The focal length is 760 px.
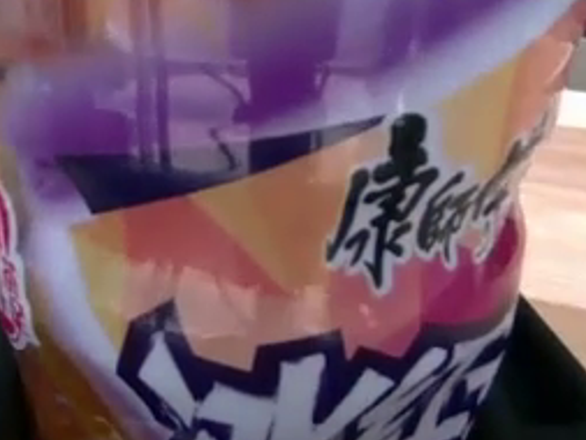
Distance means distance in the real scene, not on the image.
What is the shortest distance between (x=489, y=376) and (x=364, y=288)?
24 millimetres

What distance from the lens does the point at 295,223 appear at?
65 millimetres

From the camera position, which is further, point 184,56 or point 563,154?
point 563,154

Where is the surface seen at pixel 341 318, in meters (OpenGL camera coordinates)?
(0.004, -0.009, -0.070)

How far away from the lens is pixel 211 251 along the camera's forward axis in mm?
65

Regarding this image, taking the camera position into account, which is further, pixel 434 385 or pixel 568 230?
pixel 568 230

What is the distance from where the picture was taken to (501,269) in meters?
0.078

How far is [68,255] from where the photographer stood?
0.068m

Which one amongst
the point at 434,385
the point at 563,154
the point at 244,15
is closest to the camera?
the point at 244,15

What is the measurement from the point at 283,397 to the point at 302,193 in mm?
21

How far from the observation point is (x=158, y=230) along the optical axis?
65 millimetres

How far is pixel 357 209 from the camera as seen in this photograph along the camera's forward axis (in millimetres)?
66

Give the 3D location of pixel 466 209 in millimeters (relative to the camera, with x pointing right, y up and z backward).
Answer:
(15, 1, -71)

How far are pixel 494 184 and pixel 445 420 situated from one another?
2.7 centimetres

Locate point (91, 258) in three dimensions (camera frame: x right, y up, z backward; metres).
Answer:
(-0.019, -0.004, -0.067)

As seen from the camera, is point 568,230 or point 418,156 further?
point 568,230

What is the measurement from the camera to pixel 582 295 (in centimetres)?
54.1

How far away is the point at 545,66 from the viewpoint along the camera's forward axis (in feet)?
0.228

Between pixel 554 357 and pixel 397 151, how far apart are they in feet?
0.142

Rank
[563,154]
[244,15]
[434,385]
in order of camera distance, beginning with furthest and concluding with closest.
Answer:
[563,154]
[434,385]
[244,15]

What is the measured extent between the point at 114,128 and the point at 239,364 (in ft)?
0.082

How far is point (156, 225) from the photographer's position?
65 mm
